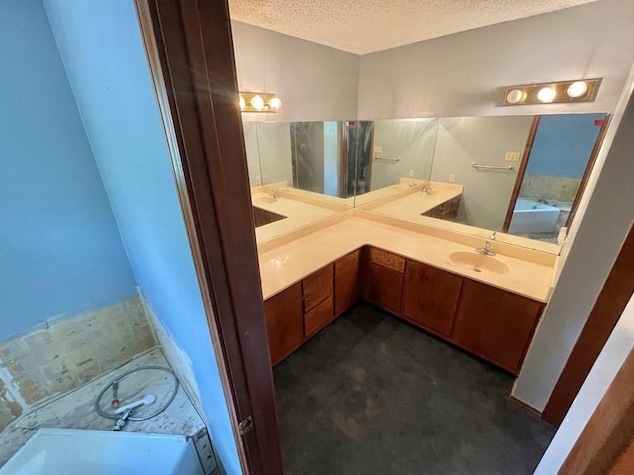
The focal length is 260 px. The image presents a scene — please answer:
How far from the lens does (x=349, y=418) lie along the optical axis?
5.50 ft

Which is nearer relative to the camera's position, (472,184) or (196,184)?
(196,184)

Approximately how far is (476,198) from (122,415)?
105 inches

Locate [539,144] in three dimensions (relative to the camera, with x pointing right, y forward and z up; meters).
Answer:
(1.55, 1.84, 0.65)

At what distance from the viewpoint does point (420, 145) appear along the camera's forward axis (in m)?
2.45

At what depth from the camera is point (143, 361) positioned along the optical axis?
1.37m

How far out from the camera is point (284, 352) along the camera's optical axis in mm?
2014

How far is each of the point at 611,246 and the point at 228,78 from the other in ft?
5.51

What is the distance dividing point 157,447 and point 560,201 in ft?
8.84

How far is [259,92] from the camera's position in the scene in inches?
76.3

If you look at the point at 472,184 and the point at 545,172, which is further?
the point at 472,184

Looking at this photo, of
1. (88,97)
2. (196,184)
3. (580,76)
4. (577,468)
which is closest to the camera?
(196,184)

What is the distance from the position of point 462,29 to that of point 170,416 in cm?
291

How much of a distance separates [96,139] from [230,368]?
95 cm

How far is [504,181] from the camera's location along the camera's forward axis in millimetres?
2055

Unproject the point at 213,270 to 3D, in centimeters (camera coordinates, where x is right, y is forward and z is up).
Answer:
(-21, 54, -7)

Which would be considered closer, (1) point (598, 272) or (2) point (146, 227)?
(2) point (146, 227)

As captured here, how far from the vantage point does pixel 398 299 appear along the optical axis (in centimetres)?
235

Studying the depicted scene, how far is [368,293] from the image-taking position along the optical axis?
101 inches

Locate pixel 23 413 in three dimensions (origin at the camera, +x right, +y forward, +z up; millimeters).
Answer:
(-1237, 1113, -742)

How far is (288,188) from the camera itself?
2401 millimetres

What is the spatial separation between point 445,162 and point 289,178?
139 centimetres

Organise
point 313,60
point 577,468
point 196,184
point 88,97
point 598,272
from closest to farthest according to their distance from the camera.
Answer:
point 196,184 < point 577,468 < point 88,97 < point 598,272 < point 313,60
